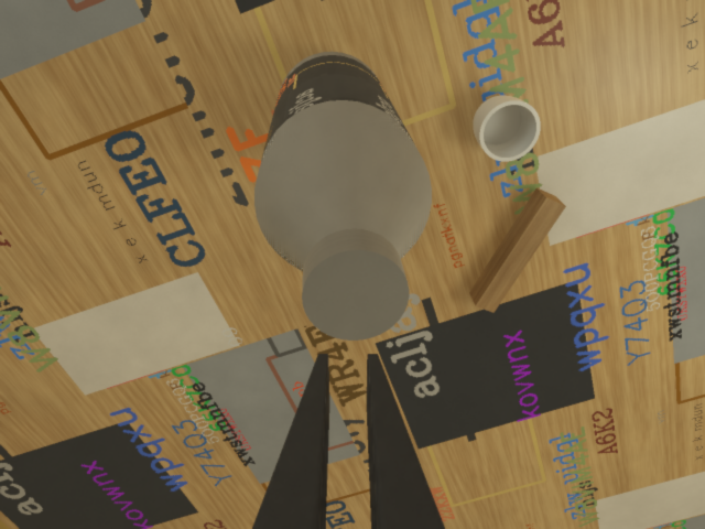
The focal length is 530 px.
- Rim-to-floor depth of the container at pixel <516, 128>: 2 cm
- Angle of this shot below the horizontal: 60 degrees
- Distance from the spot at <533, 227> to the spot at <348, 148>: 23 cm
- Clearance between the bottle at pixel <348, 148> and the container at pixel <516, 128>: 6 cm
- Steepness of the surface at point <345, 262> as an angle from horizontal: 0 degrees
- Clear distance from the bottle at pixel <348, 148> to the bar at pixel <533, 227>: 12 cm
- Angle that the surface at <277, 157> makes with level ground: 64 degrees
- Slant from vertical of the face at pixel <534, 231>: 90 degrees
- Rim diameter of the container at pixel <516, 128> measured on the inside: 3 cm
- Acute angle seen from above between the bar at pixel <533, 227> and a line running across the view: 66 degrees
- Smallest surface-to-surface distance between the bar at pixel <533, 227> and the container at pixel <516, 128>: 4 cm
